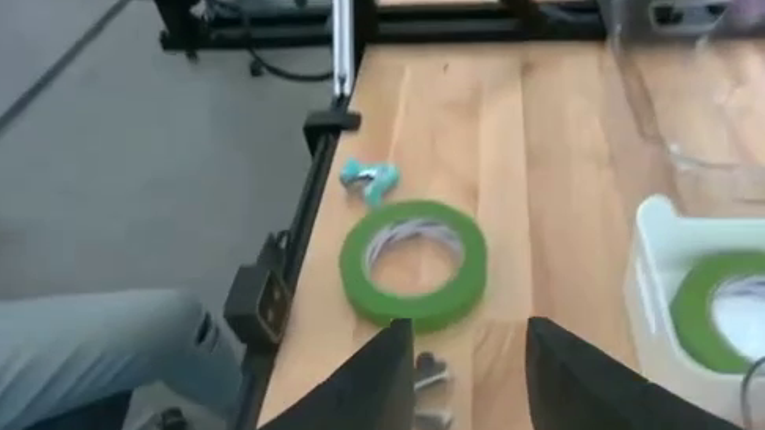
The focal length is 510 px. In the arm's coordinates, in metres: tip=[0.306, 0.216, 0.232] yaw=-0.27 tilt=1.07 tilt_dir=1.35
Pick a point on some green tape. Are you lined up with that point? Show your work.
Green tape: pixel (436, 309)
Going straight down, the gripper lands: below the picture
Gap right in the picture ≈ -0.023 m
Gap up in the picture ≈ 0.158 m
Picture right, in the arm's axes = (cos(yaw), sin(yaw)) = (cos(-0.27), sin(-0.27)) = (0.964, -0.267)
Picture up, in the arm's axes = (-sin(yaw), cos(yaw)) = (0.267, 0.964)
Move = gap right · picture right + gap up · picture up = -0.023 · (0.964, -0.267) + 0.158 · (0.267, 0.964) = (0.020, 0.158) m
Target = tip + move = (0.306, 0.216) + (0.020, 0.158) = (0.326, 0.374) m
Distance to move = √(0.020² + 0.158²) = 0.159 m
Lined up (within 0.02 m)? 0.159 ≥ 0.02, so no
